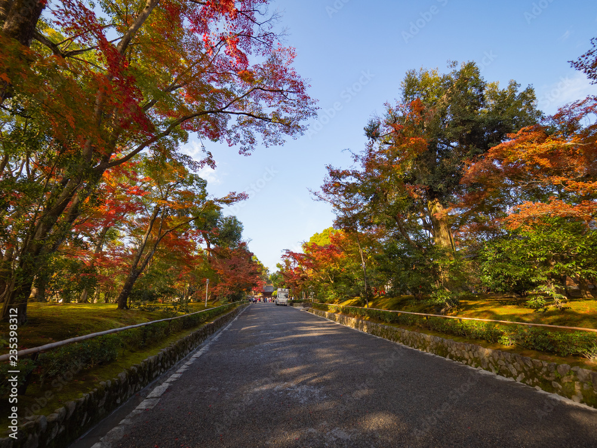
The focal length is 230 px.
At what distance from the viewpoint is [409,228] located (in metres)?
11.4

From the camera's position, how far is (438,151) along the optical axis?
13836 millimetres

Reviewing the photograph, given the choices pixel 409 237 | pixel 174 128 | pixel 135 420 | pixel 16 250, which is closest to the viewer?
pixel 135 420

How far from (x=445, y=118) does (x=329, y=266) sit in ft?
42.1

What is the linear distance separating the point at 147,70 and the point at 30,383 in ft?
28.1

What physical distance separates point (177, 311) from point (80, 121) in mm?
9768

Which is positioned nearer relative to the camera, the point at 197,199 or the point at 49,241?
the point at 49,241

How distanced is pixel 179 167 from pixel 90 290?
7.22m

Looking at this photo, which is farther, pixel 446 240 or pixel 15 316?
pixel 446 240

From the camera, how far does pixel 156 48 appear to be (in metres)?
7.32

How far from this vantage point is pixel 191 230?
15.3m

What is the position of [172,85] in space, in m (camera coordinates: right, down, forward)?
(-4.11, -4.52, 7.66)

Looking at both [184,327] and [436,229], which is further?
[436,229]

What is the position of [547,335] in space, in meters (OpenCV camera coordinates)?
(5.05, 2.26, 4.76)

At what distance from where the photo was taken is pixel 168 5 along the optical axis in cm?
686

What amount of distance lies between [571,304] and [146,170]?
15914mm

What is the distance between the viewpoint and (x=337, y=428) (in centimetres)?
286

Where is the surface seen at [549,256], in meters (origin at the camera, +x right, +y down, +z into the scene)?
(7.04, 0.91, 6.57)

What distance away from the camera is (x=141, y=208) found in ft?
41.3

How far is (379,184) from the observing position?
1141 cm

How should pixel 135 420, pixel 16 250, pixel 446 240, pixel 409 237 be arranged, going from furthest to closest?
pixel 446 240
pixel 409 237
pixel 16 250
pixel 135 420

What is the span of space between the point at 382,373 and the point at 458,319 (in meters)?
3.50

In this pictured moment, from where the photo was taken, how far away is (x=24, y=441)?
2.10 m
